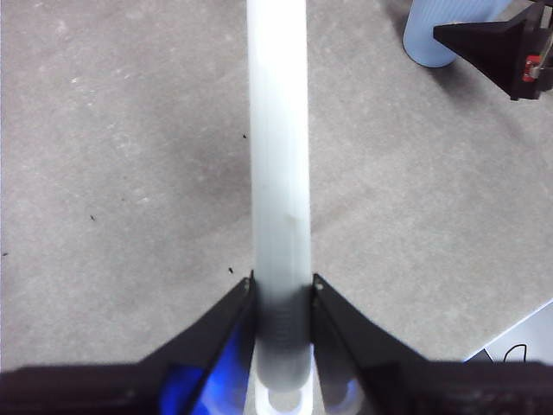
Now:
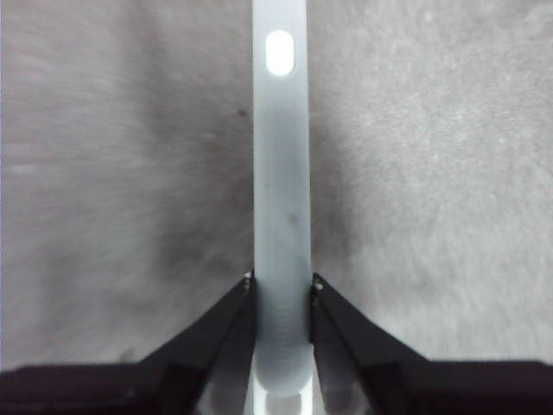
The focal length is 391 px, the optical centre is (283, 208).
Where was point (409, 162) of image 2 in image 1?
[341, 133]
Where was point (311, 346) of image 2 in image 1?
moved
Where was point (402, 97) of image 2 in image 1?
[326, 99]
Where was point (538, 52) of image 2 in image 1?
[396, 47]
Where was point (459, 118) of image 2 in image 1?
[361, 100]
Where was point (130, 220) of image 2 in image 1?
[207, 208]
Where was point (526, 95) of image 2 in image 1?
[396, 74]
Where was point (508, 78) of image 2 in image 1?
[382, 68]
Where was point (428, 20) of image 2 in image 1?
[328, 52]
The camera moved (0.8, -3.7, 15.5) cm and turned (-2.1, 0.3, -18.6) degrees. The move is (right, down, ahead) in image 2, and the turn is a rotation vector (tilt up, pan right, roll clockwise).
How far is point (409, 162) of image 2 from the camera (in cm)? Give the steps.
In image 1: (341, 133)
Lens distortion: small
With the camera's turn undone = (341, 133) rotated by (2.1, -0.3, 18.6) degrees = (363, 141)
Disparity in x = 363 - 409 = -46 px
Pixels from centre = 363 - 283 = 80 px
Depth = (focal length · move right - pixels from centre · move ahead) / disparity = (391 · 0.8 - 80 · 15.5) / (-46) = (312.8 - 1240) / (-46) = -927.2 / (-46) = 20.2 cm
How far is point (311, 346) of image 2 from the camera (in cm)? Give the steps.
In image 1: it moved, so can't triangulate
Depth ≈ 12.1 cm
